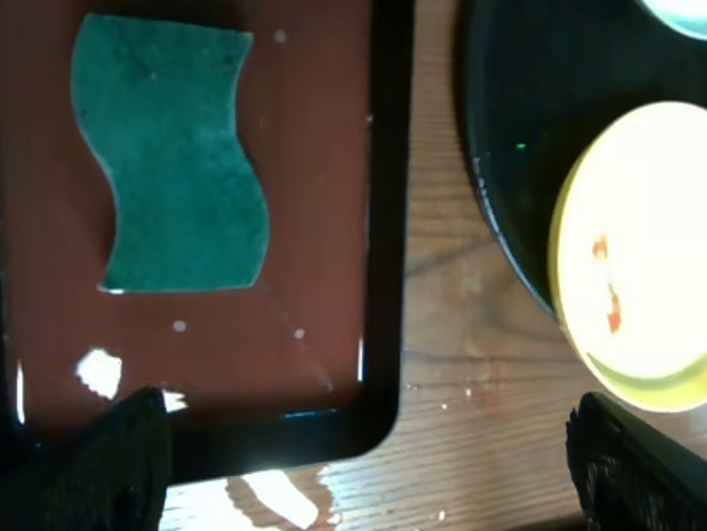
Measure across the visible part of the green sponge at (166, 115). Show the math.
Physical span ≈ 11.8 cm
Endpoints: (158, 19), (181, 291)
Span in the image = √((181 - 158)² + (291 - 19)²) = 273 px
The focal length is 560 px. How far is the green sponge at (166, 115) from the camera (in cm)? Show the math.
Distance from the camera = focal length · physical span / span in the image = 560 · 11.8 / 273 = 24.2 cm
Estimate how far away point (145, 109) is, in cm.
23.6
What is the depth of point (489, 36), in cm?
30.7
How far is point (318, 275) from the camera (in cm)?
29.8
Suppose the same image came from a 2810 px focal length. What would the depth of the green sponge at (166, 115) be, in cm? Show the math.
Distance from the camera = focal length · physical span / span in the image = 2810 · 11.8 / 273 = 121.5 cm
